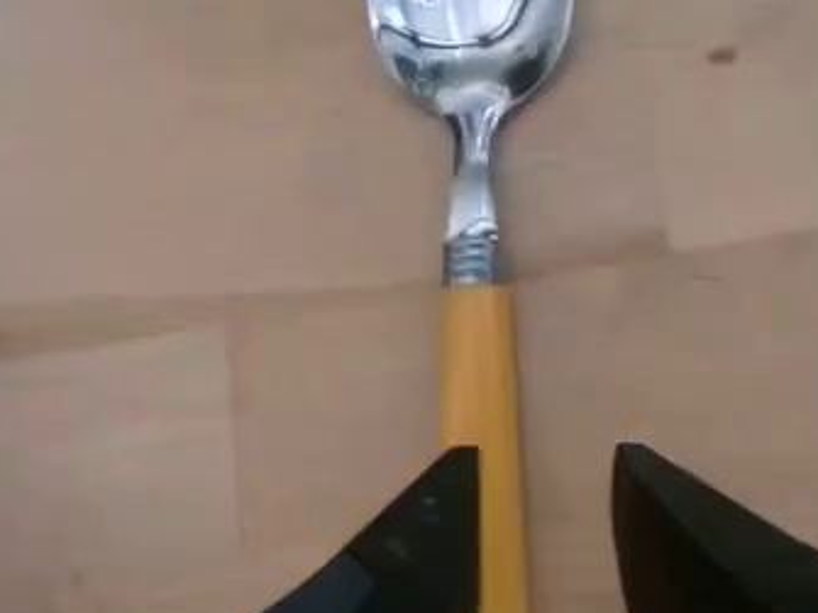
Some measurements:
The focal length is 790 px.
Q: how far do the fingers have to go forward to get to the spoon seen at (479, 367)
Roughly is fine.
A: Close to 2 cm.
